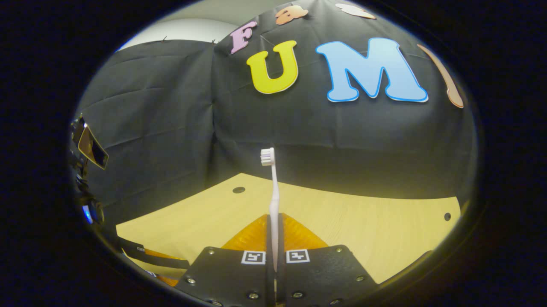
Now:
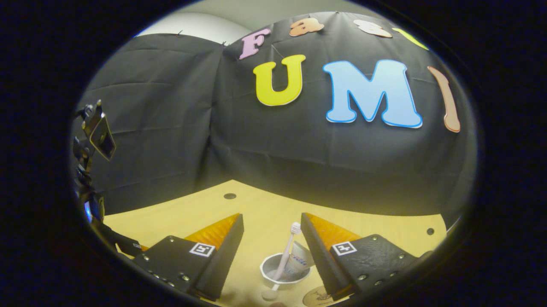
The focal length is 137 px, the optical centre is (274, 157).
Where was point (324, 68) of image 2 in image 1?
[317, 50]
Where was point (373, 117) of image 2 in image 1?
[377, 92]
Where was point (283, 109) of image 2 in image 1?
[282, 95]
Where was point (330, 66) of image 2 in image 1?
[323, 48]
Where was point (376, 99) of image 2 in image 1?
[376, 75]
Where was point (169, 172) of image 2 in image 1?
[179, 172]
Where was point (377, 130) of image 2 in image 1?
[383, 106]
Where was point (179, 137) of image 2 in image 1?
[184, 138]
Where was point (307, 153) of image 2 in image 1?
[313, 137]
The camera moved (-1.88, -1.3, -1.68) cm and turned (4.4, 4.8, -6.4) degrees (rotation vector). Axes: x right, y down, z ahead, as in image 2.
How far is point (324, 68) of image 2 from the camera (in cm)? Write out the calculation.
In image 1: (317, 50)
Lens distortion: too large to triangulate
Depth by eye ≈ 42.1 cm
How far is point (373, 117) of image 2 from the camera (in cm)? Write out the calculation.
In image 1: (377, 92)
Lens distortion: too large to triangulate
Depth by eye ≈ 34.1 cm
